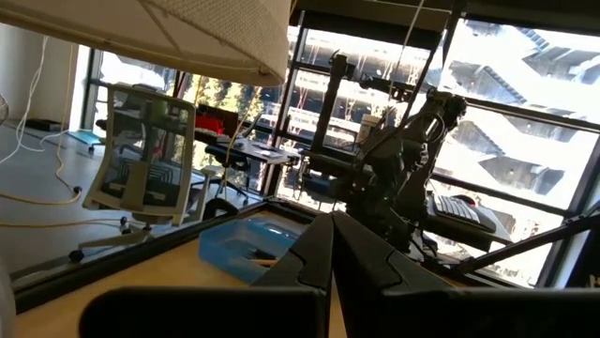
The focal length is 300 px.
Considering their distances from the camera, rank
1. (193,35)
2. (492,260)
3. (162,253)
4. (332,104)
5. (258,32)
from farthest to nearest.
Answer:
(332,104) > (492,260) > (162,253) > (193,35) > (258,32)

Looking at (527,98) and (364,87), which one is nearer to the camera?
(364,87)

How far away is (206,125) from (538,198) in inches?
126.17

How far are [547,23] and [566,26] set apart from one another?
16.1 cm

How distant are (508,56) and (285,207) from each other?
3184mm

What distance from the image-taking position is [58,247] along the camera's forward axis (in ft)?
5.748

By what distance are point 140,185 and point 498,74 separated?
3299 millimetres

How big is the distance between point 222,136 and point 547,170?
3.069 meters

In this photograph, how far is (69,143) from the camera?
3.552 m

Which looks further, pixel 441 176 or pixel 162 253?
pixel 441 176

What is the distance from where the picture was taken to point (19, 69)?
3.178m

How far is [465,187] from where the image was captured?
3.137m

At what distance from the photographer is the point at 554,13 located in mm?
2732

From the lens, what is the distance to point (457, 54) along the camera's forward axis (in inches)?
120.88

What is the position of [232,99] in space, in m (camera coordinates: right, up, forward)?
(-0.816, 0.852, 3.544)

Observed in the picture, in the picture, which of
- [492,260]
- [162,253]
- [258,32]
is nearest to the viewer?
[258,32]

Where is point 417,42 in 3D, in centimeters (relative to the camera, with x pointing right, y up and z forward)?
(119.1, 133.9, 312.4)

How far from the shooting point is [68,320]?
1.020ft

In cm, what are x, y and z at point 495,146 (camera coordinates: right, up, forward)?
(195.3, 25.4, 304.9)

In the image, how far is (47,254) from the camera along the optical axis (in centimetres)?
166.2

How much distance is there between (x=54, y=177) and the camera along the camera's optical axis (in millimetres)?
2599

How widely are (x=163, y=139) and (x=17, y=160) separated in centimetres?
205.3

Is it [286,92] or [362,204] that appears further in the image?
[286,92]
